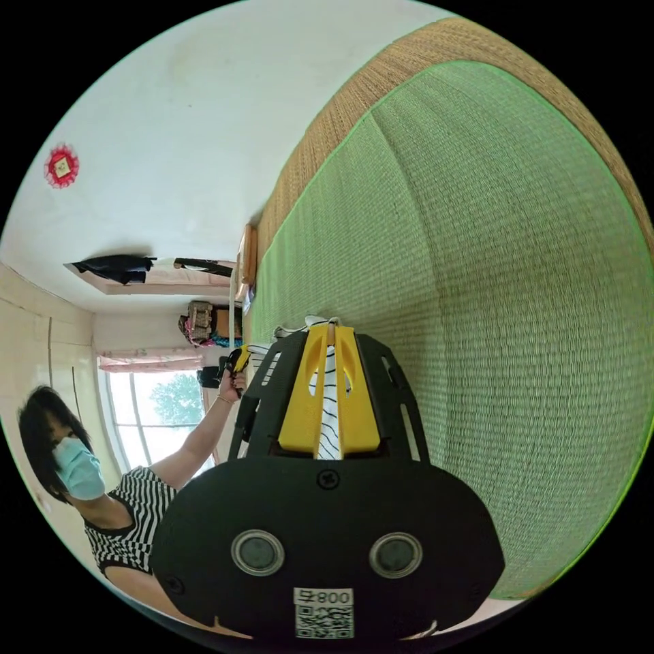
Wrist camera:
Prompt: Estimate the distance from the camera to the point at (x=304, y=284).
Response: 15.2 inches.

Prompt: Tell me the distance from the viewpoint to the point at (x=178, y=212).
Response: 25.2 inches.

Prompt: Find the distance between the point at (x=313, y=180) and the camera.
Response: 13.7 inches.

Prompt: Estimate the camera's range to the point at (x=458, y=299).
Response: 5.2 inches.

Prompt: In this picture, how far from the camera is the point at (x=503, y=331)?
Response: 4.0 inches.

Prompt: Looking at this photo, what's the depth of the point at (x=208, y=322)?
Response: 83.0 inches.

Prompt: What distance is the point at (x=433, y=306) from the camera at?
Response: 6.0 inches.

